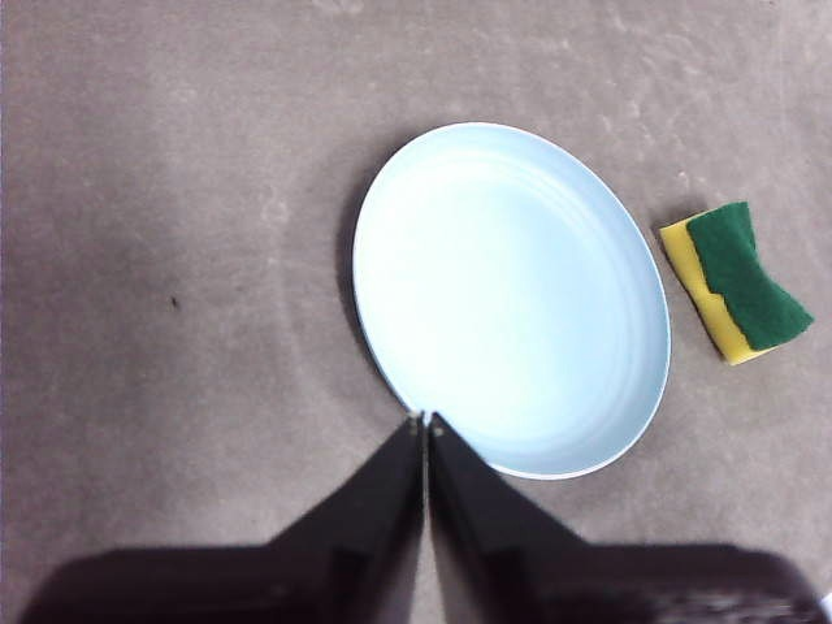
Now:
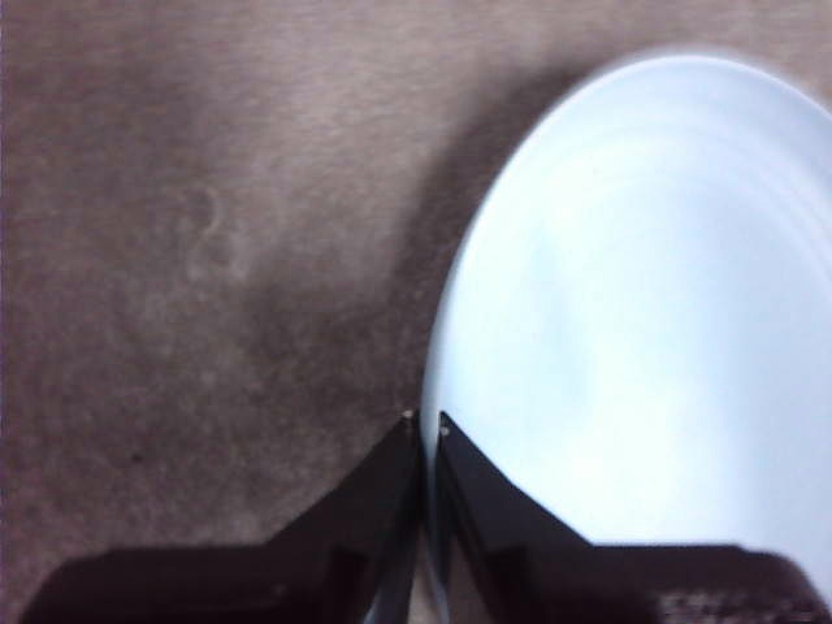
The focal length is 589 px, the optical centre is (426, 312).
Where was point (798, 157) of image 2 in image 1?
[564, 187]
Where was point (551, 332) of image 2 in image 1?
[433, 257]
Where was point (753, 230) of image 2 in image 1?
[542, 222]
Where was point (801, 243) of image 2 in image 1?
[570, 231]
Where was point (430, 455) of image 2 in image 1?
on the gripper
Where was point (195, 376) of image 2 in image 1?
[262, 261]
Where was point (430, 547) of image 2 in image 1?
on the gripper
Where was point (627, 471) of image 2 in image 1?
[473, 328]
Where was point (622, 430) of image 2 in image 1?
[470, 308]
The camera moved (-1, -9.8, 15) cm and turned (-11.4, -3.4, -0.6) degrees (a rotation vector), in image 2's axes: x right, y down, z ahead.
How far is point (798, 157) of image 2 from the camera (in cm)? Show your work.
Same point in image 1: (564, 187)
Lens distortion: small
With the camera's turn undone = (564, 187) rotated by (11.4, 3.4, 0.6) degrees = (614, 56)
Parallax in x = 614 - 798 = -184 px
Pixels from centre = 614 - 426 = 188 px
Depth = (focal length * move right - pixels from centre * move ahead) / parallax = (589 * (-1) - 188 * 15) / (-184) = (-589 - 2820) / (-184) = -3409 / (-184) = 18.5 cm
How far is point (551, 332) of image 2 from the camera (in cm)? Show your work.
Same point in image 1: (433, 257)
Lens distortion: small
With the camera's turn undone = (433, 257) rotated by (11.4, 3.4, 0.6) degrees = (470, 135)
Parallax in y = 135 - 332 = -197 px
Pixels from centre = 135 - 312 = -177 px
Depth = (focal length * move down - pixels from centre * move ahead) / parallax = (589 * (-9.8) - (-177) * 15) / (-197) = (-5772.2 - (-2655)) / (-197) = -3117.2 / (-197) = 15.8 cm
